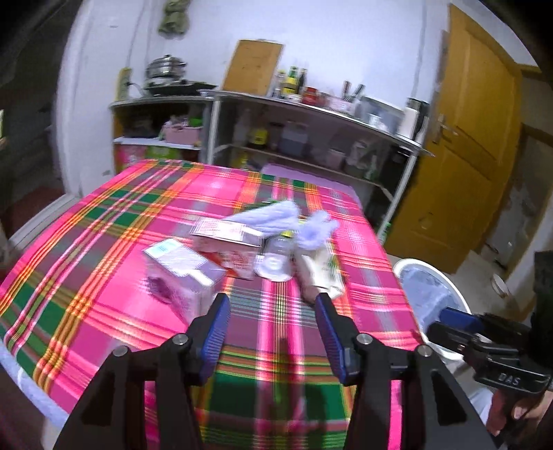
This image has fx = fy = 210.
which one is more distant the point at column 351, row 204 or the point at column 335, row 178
the point at column 335, row 178
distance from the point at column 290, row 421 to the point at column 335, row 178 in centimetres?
135.2 centimeters
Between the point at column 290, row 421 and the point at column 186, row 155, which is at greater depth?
the point at column 186, row 155
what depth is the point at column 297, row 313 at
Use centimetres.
21.5 centimeters
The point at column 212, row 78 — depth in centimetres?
110.2 centimeters
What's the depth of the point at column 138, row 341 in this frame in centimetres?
14.8 centimeters
